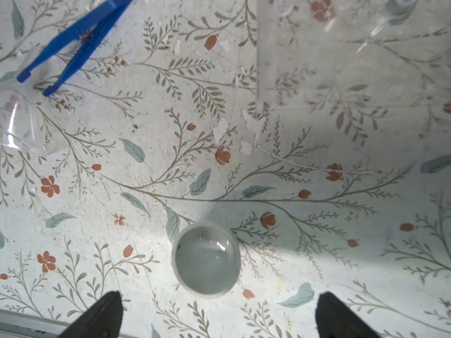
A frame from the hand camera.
Input: Does reaching the blue tweezers at (106, 14) mean moving the hand left or right?
Output: Left.
Input: Sideways distance, fingertips to the small white bowl at (206, 279)?
Output: 0.007 m to the left.
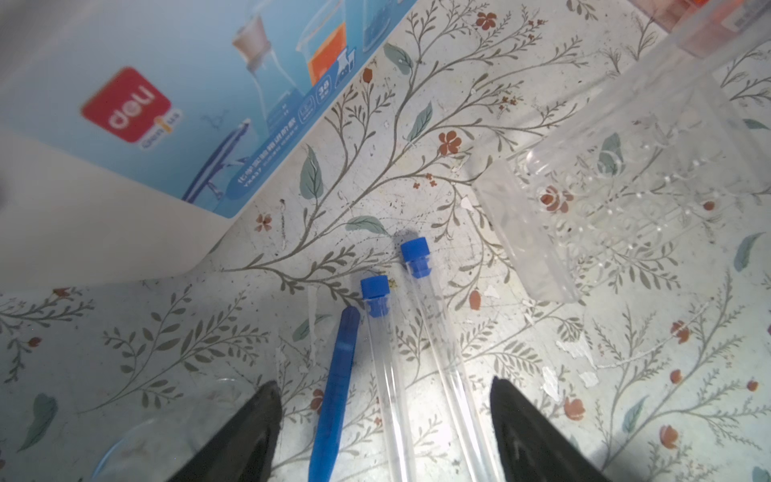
Input: Sideways distance, fingertips to the test tube at (376, 290)?
Output: 0.004 m to the left.
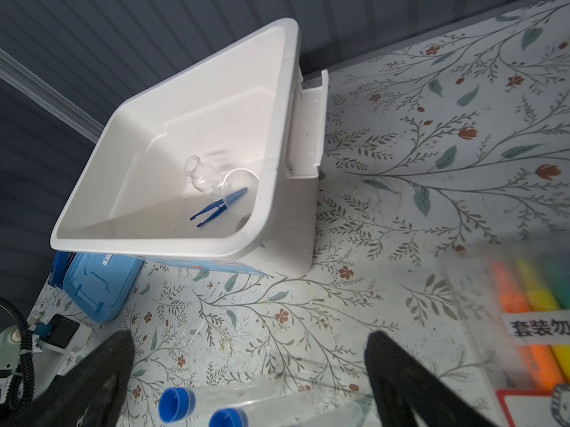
Input: Sideways distance, fingertips to the blue tweezers at (234, 196)?
Output: 0.021 m to the left.
